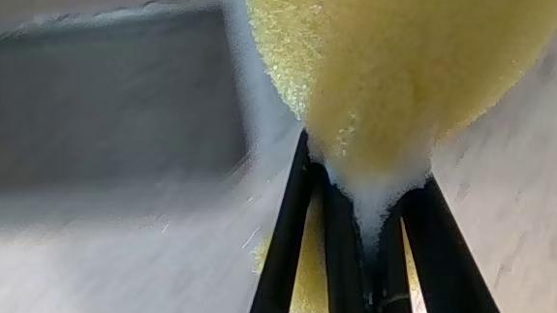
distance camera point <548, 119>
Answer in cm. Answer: 12.7 cm, roughly.
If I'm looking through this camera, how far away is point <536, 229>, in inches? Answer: It's about 5.3 in away.
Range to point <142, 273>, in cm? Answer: It's about 15.0 cm away.
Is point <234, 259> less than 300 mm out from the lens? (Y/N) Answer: Y.
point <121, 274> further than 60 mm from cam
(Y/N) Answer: Y.
